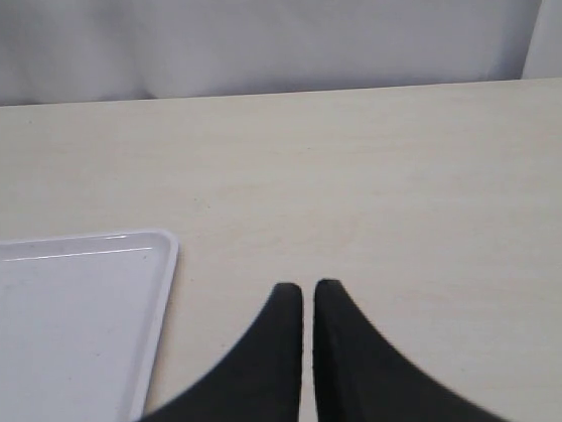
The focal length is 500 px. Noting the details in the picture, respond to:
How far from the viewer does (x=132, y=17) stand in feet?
2.131

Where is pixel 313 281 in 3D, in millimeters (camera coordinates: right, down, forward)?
(25, 55, 385)

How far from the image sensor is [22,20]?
0.657 m

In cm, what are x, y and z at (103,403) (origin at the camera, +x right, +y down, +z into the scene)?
(-11.1, 12.0, 31.7)

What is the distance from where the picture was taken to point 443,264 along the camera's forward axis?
0.388 meters

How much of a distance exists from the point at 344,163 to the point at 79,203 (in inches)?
10.77

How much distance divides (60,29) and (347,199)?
1.524 feet

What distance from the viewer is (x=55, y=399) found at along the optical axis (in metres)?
0.322

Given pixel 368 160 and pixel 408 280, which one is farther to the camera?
pixel 368 160

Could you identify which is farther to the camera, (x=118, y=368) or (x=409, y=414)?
(x=118, y=368)

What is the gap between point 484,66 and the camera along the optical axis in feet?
2.189

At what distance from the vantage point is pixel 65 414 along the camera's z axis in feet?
1.026

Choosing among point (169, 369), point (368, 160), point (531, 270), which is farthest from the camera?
point (368, 160)

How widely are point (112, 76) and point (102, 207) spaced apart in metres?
0.287

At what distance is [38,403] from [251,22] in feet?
1.676

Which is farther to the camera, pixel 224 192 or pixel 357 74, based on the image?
pixel 357 74

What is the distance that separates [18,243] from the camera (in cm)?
43.9

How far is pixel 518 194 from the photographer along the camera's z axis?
0.453 metres

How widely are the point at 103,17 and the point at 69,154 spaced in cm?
19.5

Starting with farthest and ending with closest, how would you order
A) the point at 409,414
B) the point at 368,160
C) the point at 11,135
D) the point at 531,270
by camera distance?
the point at 11,135
the point at 368,160
the point at 531,270
the point at 409,414

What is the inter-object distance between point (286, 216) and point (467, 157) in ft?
0.674

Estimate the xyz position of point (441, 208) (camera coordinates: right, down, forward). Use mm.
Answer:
(144, -2, 444)

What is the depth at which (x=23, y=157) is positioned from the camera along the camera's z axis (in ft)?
1.949
